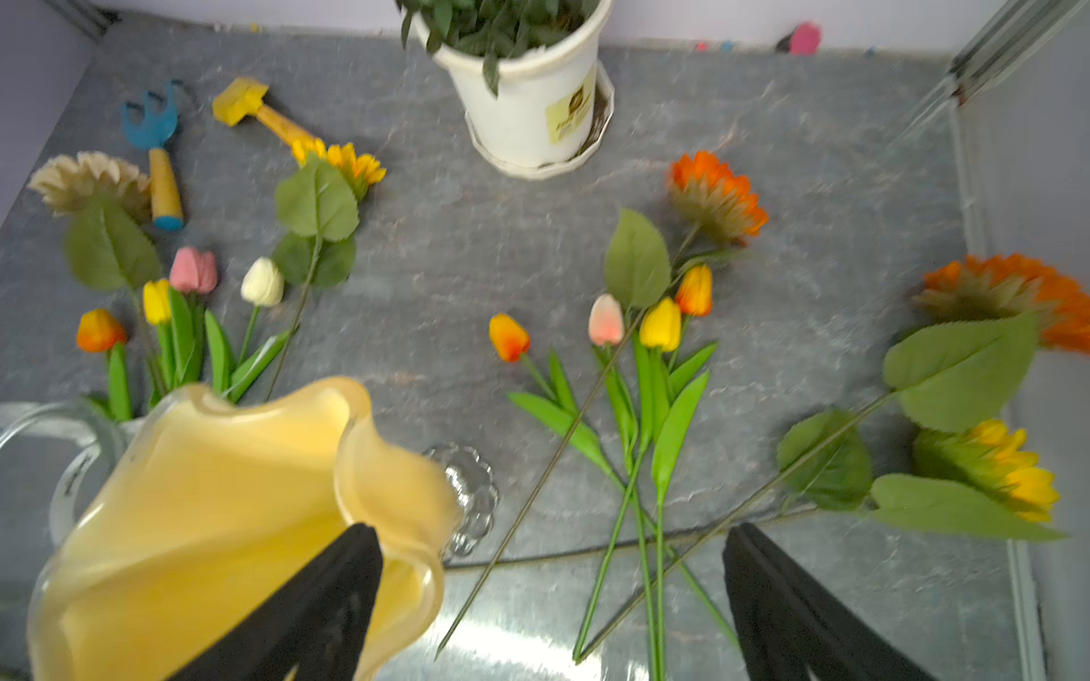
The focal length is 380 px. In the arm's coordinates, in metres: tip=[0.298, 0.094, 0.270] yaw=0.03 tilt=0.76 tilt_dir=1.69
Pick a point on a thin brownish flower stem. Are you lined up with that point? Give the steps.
Thin brownish flower stem: at (872, 407)
Where the gripper would land if lowered vertically: (572, 482)
Gap right in the picture ≈ 0.246 m
Gap up in the picture ≈ 0.059 m
Picture right, in the arm's axes = (cos(yaw), sin(yaw)) = (cos(0.03), sin(0.03)) = (1.000, 0.030)
Picture up, in the arm's axes = (-sin(yaw), cos(yaw)) = (-0.030, 1.000)
Move = gap right × picture right + gap up × picture up = 0.246 × (1.000, 0.030) + 0.059 × (-0.030, 1.000) = (0.244, 0.066) m
New position = tip + move = (0.298, 0.094) + (0.244, 0.066) = (0.542, 0.160) m
Distance to move = √(0.244² + 0.066²) = 0.253 m
Lined up (within 0.02 m)? 0.253 ≥ 0.02, so no
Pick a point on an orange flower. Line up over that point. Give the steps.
Orange flower: at (713, 197)
Where the gripper would land if lowered vertically: (572, 482)
Gap right in the picture ≈ 0.126 m
Gap up in the picture ≈ 0.224 m
Picture right, in the arm's axes = (cos(yaw), sin(yaw)) = (cos(0.03), sin(0.03)) = (1.000, 0.030)
Picture up, in the arm's axes = (-sin(yaw), cos(yaw)) = (-0.030, 1.000)
Move = gap right × picture right + gap up × picture up = 0.126 × (1.000, 0.030) + 0.224 × (-0.030, 1.000) = (0.119, 0.228) m
New position = tip + move = (0.298, 0.094) + (0.119, 0.228) = (0.417, 0.322) m
Distance to move = √(0.119² + 0.228²) = 0.257 m
Lined up before moving (within 0.02 m)? 0.257 ≥ 0.02, so no
